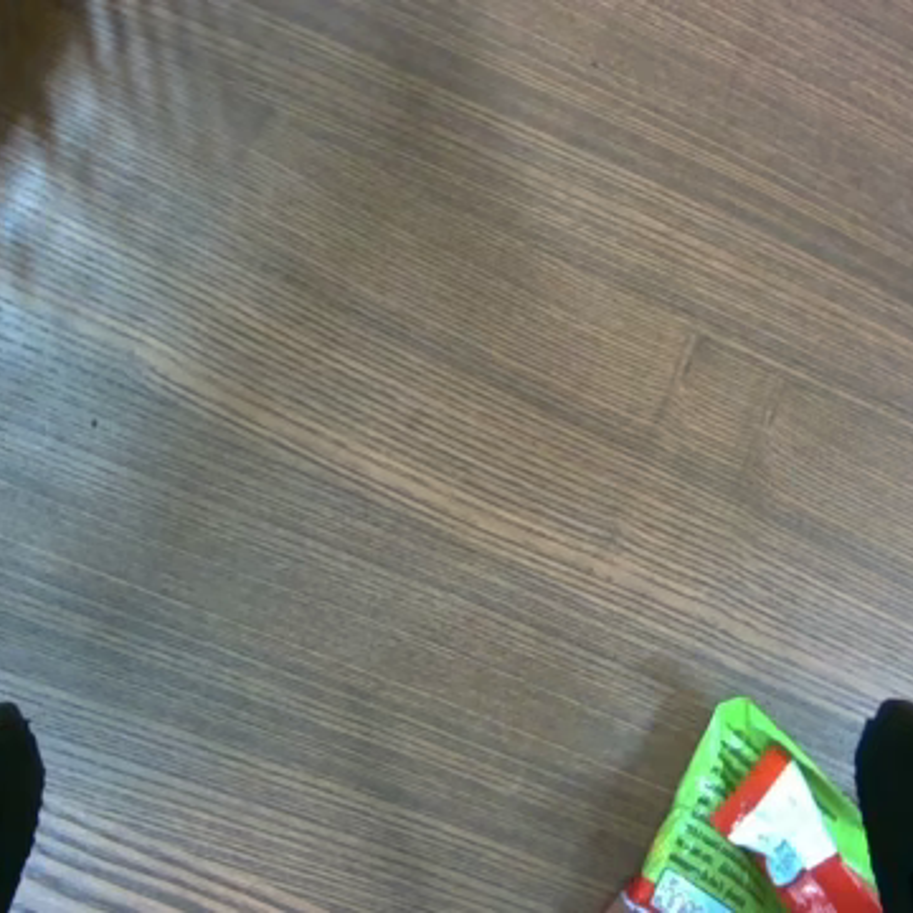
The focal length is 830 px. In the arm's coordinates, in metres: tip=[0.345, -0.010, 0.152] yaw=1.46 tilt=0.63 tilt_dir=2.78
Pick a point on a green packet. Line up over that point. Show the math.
Green packet: at (701, 876)
Going straight down, the gripper lands at: (356, 643)
Gap right in the image ≈ 0.103 m
Gap up in the image ≈ -0.067 m
Image right, in the arm's axes = (cos(yaw), sin(yaw)) = (cos(1.46), sin(1.46)) = (0.111, 0.994)
Image up, in the arm's axes = (-sin(yaw), cos(yaw)) = (-0.994, 0.111)
Move = gap right × image right + gap up × image up = 0.103 × (0.111, 0.994) + (-0.067) × (-0.994, 0.111) = (0.078, 0.095) m
New position = tip + move = (0.345, -0.010) + (0.078, 0.095) = (0.423, 0.085) m
Distance to move = √(0.078² + 0.095²) = 0.123 m
Lined up before moving (within 0.02 m)? 0.123 ≥ 0.02, so no
